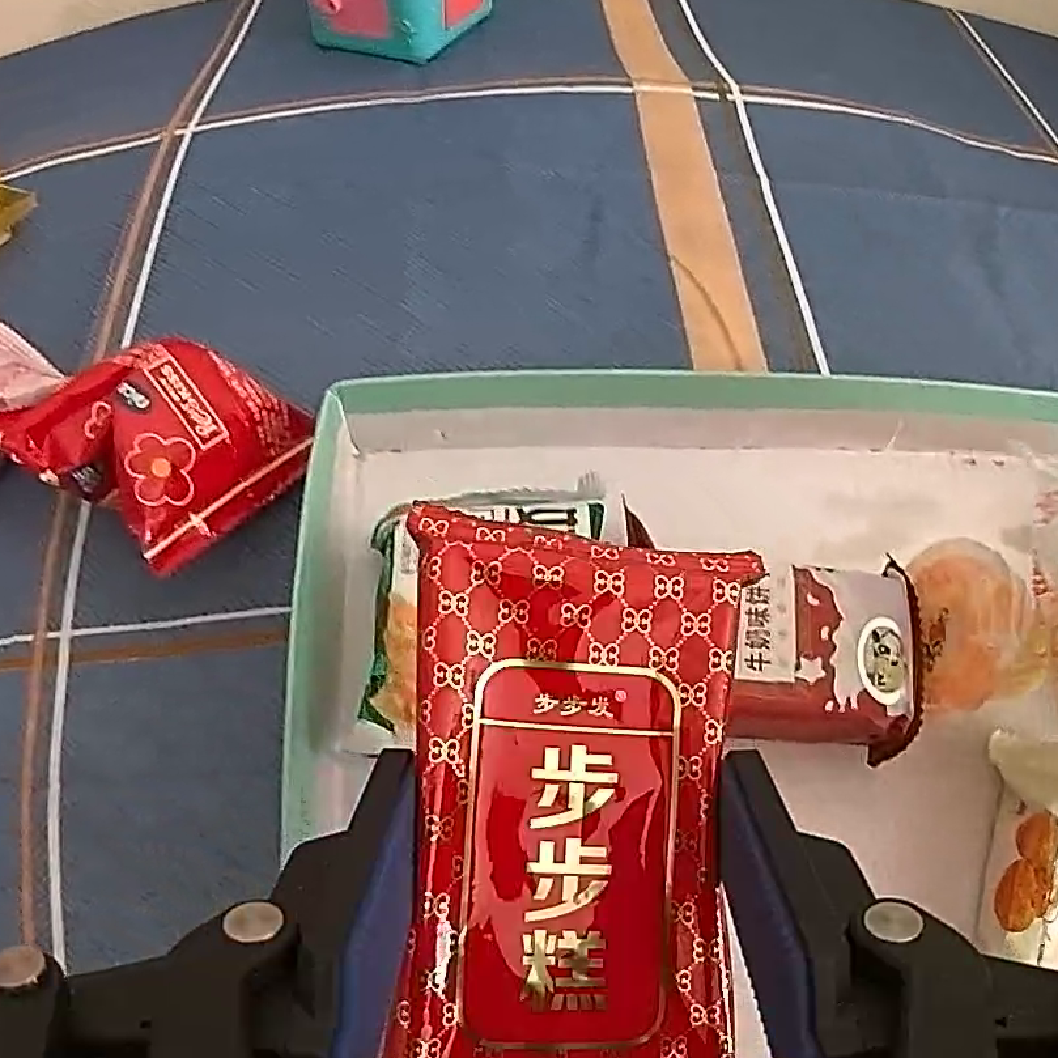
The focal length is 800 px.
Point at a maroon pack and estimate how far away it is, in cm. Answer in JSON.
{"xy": [829, 659], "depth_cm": 17.9}
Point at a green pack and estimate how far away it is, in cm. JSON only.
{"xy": [391, 637], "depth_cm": 17.5}
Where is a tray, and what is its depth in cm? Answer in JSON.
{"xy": [960, 403], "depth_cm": 22.0}
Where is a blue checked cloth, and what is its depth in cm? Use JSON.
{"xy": [436, 216], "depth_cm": 26.7}
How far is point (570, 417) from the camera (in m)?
0.217
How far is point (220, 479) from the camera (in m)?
0.191
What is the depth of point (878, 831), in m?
0.187
